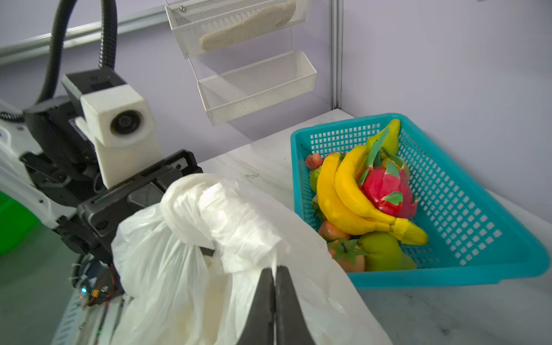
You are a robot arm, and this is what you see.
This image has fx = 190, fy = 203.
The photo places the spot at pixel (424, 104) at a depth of 463 mm.
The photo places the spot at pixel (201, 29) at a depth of 419 mm.
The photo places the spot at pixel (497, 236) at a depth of 238 mm.
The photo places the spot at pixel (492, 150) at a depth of 369 mm.
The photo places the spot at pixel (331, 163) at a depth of 391 mm.
